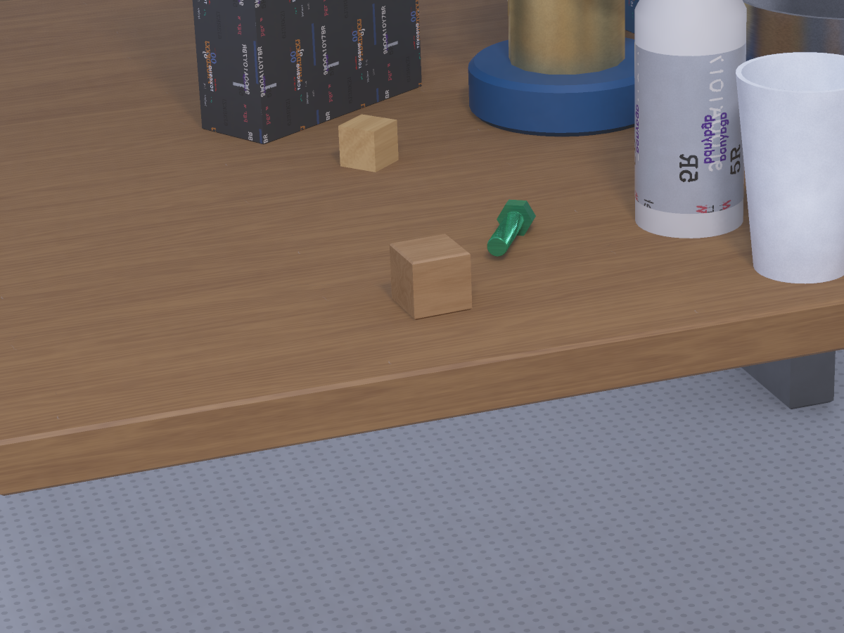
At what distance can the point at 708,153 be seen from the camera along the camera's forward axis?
1353 millimetres

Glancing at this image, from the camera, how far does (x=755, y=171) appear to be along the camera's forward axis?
1.288 meters

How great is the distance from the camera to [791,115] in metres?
1.256

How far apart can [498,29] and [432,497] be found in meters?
0.990

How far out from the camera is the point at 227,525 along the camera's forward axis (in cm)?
264.5

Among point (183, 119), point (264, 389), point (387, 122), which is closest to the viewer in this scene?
point (264, 389)

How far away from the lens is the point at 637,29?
4.427 ft

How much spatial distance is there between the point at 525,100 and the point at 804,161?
0.317 meters

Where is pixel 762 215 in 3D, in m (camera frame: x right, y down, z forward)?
(0.186, -0.055, 1.296)

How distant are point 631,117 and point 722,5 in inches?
9.24

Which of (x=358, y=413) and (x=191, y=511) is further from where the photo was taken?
(x=191, y=511)

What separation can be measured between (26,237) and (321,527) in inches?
49.48

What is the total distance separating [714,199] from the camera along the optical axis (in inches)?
53.75

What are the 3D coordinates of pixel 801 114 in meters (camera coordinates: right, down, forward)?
(0.200, -0.106, 1.254)

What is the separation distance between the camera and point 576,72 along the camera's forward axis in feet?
5.121

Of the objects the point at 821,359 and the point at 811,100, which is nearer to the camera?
the point at 811,100

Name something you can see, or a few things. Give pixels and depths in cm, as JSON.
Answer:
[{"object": "bolt", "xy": [510, 226], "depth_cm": 136.2}]

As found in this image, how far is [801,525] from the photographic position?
259.6 cm
